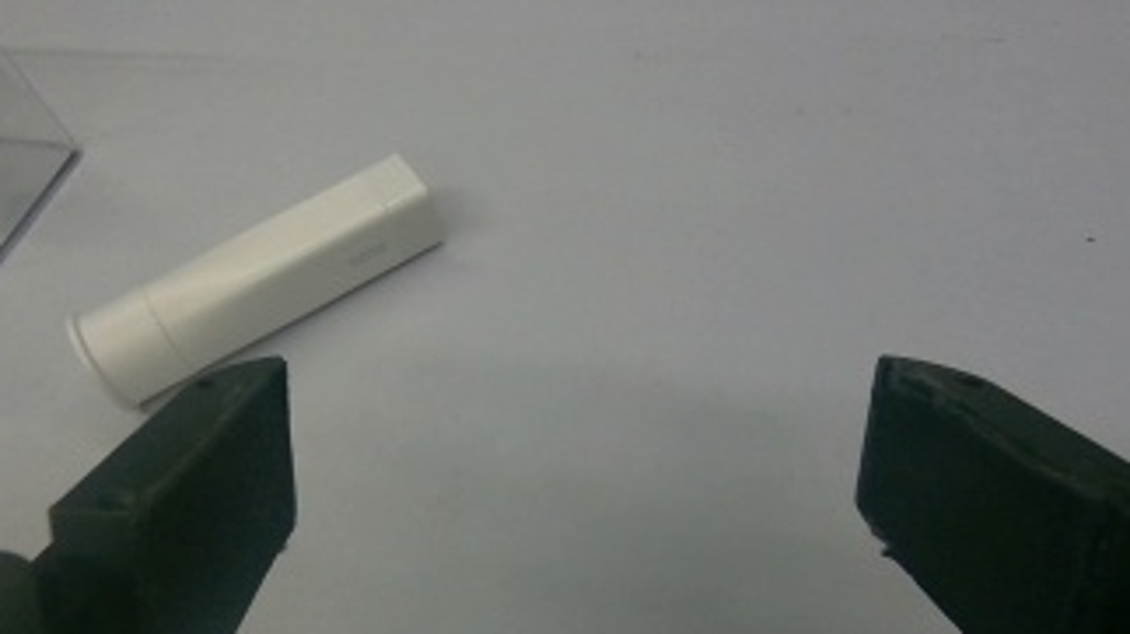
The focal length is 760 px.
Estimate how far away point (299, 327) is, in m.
0.19
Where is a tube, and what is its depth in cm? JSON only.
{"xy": [253, 278], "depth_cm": 17.5}
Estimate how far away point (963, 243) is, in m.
0.18
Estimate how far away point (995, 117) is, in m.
0.19
